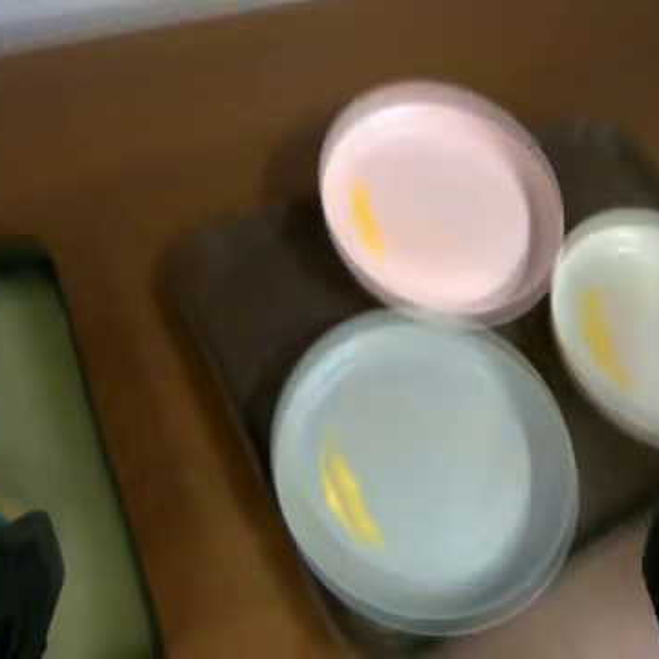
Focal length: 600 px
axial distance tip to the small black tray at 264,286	31.5 centimeters.
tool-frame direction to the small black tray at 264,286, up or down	Down.
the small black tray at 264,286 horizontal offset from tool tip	Left: 6.5 centimeters.
